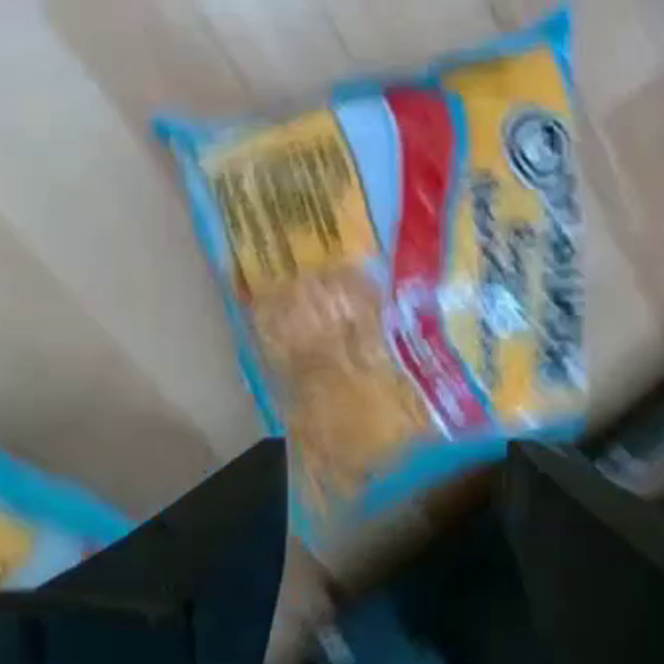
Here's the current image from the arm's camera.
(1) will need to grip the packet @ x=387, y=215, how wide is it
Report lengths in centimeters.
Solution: roughly 10.0cm
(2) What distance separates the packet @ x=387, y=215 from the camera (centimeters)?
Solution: roughly 16.2cm
